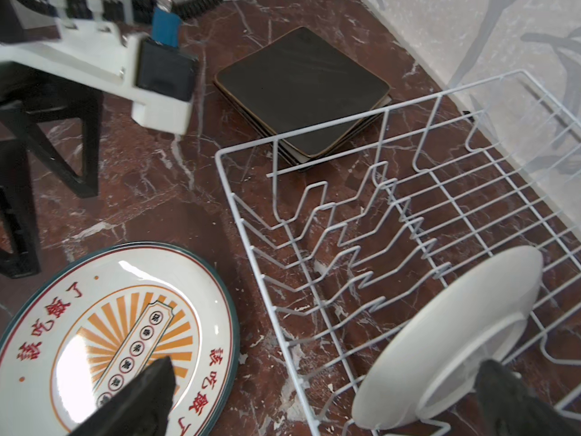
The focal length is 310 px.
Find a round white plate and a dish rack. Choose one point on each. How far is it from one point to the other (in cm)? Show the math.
Round white plate: pixel (466, 328), depth ≈ 19.5 cm
Dish rack: pixel (364, 226), depth ≈ 41.1 cm
Difference across the image ≈ 5.4 cm
Depth difference = 41.1 − 19.5 = 21.6 cm
Distance = √(difference across the image² + depth difference²) = √(5.4² + 21.6²) = 22.3 cm
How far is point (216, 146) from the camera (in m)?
0.440
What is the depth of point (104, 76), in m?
0.169
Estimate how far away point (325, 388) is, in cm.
31.3
